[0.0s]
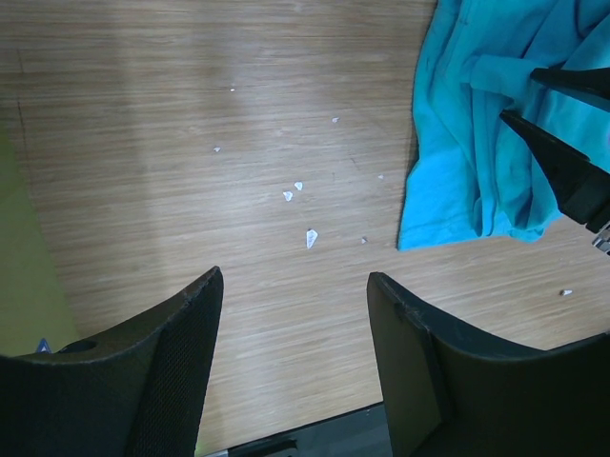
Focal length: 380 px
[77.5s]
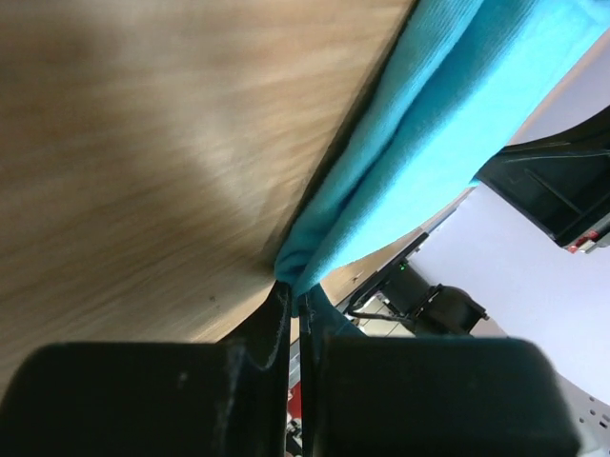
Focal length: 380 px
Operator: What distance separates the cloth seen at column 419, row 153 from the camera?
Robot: Relative to the camera, the cloth seen at column 419, row 153 sits at a depth of 96mm.
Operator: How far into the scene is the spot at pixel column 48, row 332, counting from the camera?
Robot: Looking through the camera, the spot at pixel column 48, row 332 is about 63mm away.
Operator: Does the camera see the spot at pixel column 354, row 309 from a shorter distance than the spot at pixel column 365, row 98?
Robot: no
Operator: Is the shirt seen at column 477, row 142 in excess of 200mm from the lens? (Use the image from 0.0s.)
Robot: yes
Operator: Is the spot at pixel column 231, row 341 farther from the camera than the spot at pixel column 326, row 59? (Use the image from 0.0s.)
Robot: yes
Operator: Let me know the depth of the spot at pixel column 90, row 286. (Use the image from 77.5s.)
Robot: The distance from the camera to the spot at pixel column 90, row 286 comes out to 62mm.
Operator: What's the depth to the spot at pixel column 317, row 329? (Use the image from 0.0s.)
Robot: The depth at the spot at pixel column 317, row 329 is 337mm.
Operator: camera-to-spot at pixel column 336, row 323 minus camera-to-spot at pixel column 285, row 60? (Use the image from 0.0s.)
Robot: The distance from the camera to the spot at pixel column 336, row 323 exceeds that to the spot at pixel column 285, row 60 by 112mm.
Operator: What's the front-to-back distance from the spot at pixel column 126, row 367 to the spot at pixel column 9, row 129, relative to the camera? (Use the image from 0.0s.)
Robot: With the spot at pixel column 126, row 367 set to zero depth, the spot at pixel column 9, row 129 sits at 133mm.
